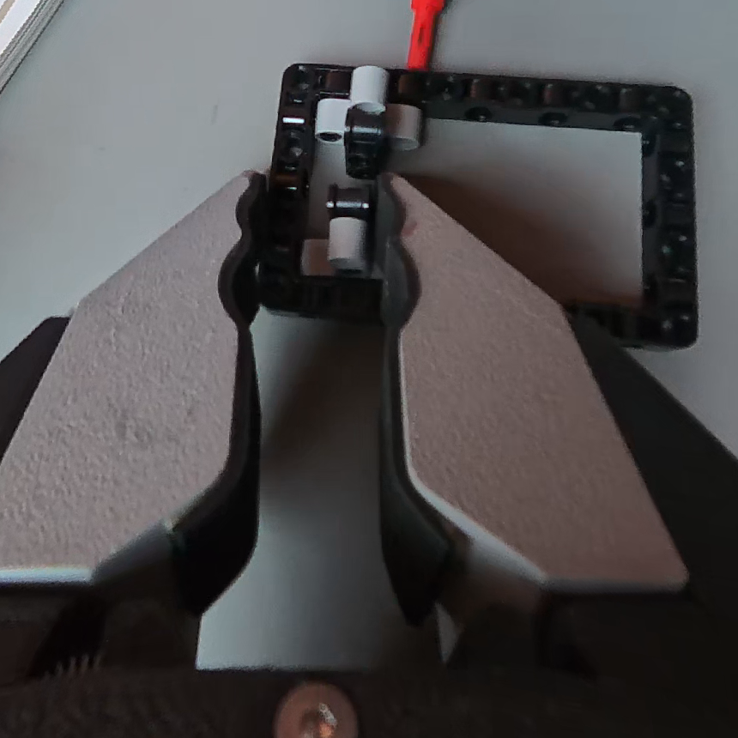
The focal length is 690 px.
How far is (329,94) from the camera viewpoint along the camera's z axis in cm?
14.5

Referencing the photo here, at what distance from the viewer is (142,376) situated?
3.35 inches

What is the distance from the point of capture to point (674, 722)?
0.189 ft

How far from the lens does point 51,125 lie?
0.493 ft

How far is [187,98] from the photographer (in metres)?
0.151

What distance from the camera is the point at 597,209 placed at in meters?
0.150

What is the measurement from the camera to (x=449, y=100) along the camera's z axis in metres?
0.144

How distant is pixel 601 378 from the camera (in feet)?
0.291

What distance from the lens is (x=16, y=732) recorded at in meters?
0.054
